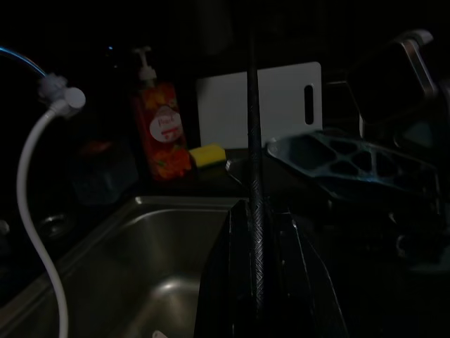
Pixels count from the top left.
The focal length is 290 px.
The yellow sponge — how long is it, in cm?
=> 7.4
